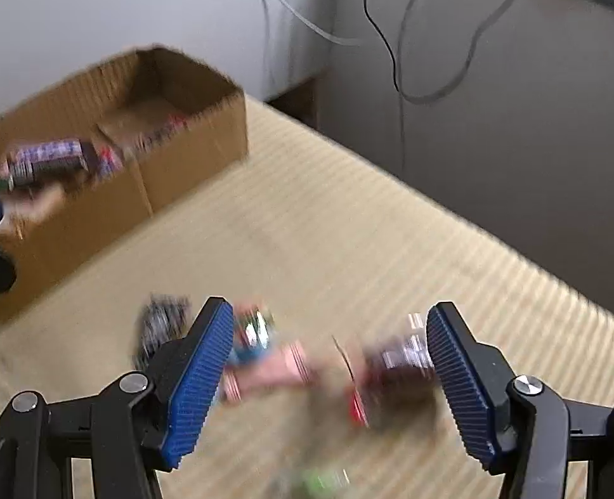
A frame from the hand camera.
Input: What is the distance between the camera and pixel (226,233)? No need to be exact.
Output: 271 mm
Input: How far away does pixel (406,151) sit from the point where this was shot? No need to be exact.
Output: 672 mm
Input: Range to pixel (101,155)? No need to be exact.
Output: 264 mm
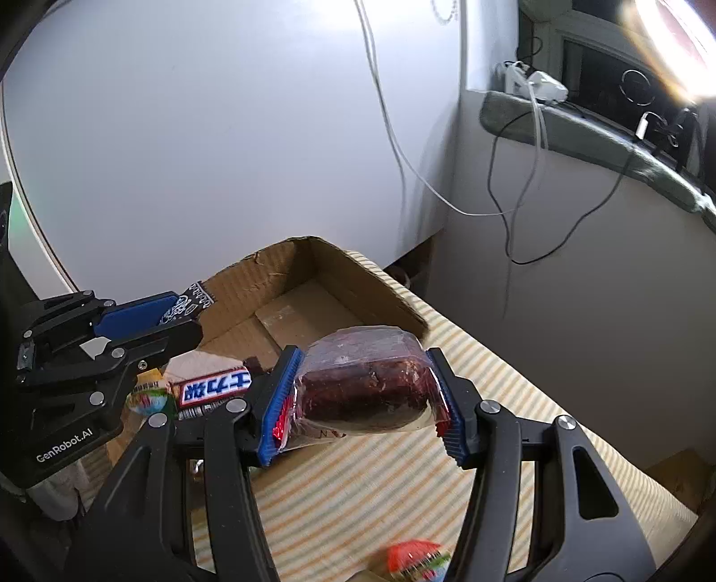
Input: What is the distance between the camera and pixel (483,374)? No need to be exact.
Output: 217 mm
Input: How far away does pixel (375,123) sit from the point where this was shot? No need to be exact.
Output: 322 mm
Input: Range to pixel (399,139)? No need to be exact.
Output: 366 mm
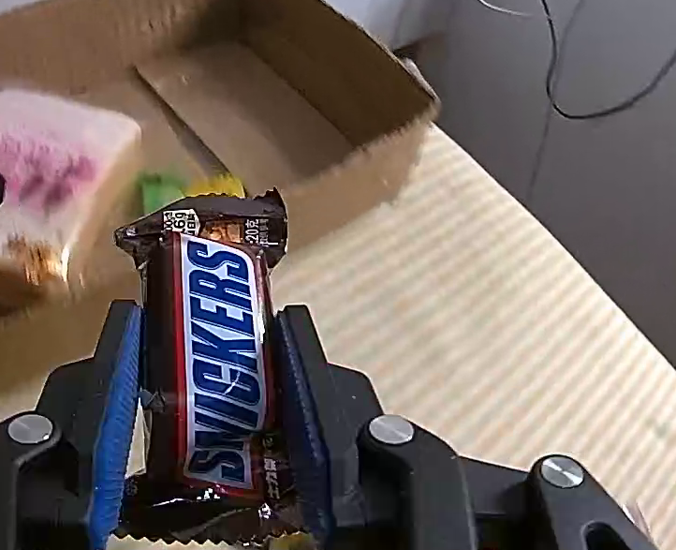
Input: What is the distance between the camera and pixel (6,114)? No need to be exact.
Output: 226 mm
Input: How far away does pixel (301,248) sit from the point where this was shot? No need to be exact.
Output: 276 mm
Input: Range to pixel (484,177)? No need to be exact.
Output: 335 mm
